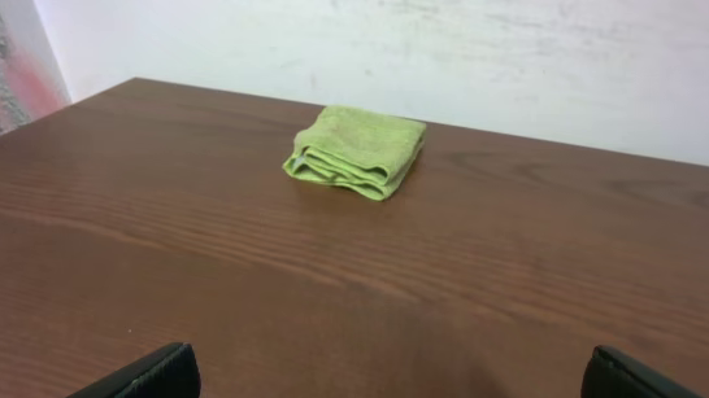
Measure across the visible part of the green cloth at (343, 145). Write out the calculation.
Actual size: about 12.9 cm
Edge pixels: (297, 133), (409, 164)
Size in the image = sqrt((409 - 297)^2 + (164 - 133)^2) = 116 px
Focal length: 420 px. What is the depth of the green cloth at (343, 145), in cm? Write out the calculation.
Depth = focal length * actual size / size in the image = 420 * 12.9 / 116 = 46.7 cm
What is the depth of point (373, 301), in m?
0.326
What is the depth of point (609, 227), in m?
0.431
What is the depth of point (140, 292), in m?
0.316
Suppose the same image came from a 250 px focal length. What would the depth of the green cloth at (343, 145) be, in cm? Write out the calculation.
Depth = focal length * actual size / size in the image = 250 * 12.9 / 116 = 27.8 cm
